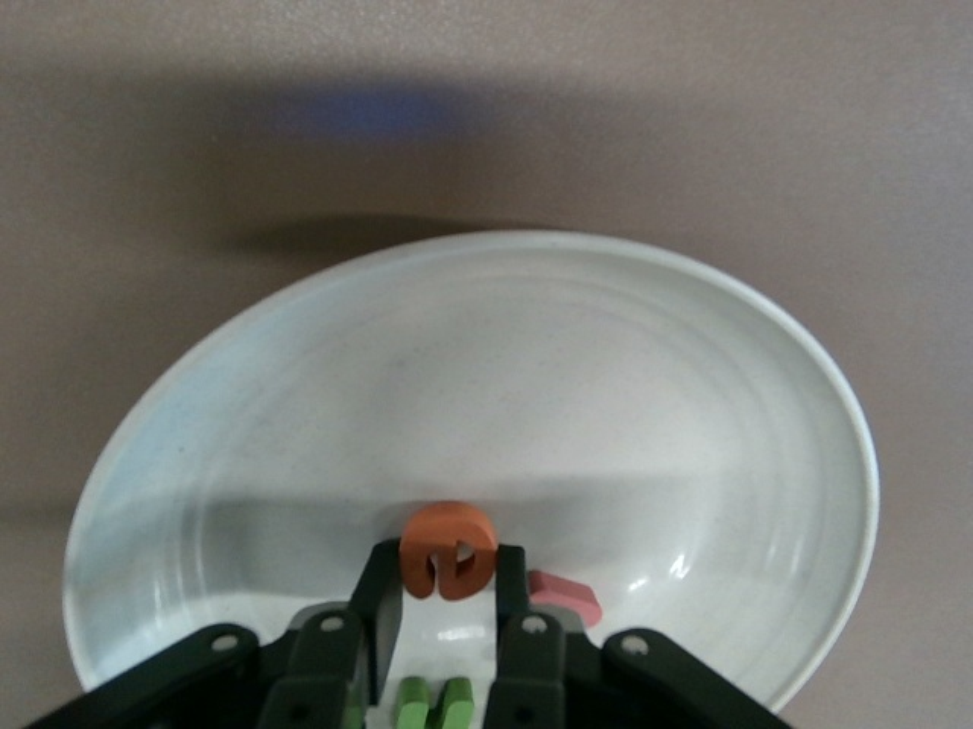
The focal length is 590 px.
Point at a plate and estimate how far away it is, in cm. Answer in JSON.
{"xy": [646, 426], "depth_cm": 15.6}
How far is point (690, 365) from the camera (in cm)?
14.7
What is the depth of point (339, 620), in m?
0.118
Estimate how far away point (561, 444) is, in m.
0.155
